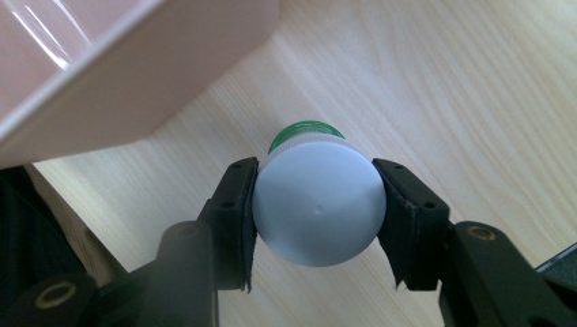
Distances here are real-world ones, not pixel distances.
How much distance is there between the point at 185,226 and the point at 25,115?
0.200ft

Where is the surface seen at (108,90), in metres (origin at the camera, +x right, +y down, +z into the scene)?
(-0.066, -0.027, 0.108)

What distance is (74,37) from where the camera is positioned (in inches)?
7.84

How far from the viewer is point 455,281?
67 millimetres

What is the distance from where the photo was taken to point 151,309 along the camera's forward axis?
49mm

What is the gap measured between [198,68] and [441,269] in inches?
5.61

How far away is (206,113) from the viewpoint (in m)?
0.206

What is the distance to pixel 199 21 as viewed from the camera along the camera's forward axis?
11.1 centimetres

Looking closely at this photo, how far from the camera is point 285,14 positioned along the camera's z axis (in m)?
0.195

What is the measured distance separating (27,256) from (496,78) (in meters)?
0.416

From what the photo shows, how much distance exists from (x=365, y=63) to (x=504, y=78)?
0.095 metres

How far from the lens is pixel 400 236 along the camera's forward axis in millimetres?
78

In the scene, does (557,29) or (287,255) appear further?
(557,29)

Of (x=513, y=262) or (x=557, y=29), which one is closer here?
(x=513, y=262)

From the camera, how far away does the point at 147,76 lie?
0.122 m

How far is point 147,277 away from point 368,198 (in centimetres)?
5.8

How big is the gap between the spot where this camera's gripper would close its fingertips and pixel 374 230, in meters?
0.034

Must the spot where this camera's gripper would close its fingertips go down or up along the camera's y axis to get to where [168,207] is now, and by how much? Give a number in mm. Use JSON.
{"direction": "down", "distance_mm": 24}

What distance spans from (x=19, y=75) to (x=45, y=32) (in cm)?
3.6

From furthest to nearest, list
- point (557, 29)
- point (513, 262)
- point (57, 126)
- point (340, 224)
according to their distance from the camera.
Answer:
point (557, 29)
point (57, 126)
point (340, 224)
point (513, 262)

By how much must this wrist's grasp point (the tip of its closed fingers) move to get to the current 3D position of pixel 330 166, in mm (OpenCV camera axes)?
(2, -8, -33)

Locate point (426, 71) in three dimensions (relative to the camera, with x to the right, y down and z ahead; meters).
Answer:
(0.095, -0.063, 0.199)

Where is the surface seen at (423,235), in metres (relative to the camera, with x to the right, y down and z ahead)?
(0.033, 0.017, 0.072)

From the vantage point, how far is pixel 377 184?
8.2cm

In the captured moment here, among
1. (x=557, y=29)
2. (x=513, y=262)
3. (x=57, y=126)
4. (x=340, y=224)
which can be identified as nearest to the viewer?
(x=513, y=262)

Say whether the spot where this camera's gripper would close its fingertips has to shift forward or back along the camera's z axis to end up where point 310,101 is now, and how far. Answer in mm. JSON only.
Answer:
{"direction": "forward", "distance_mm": 92}
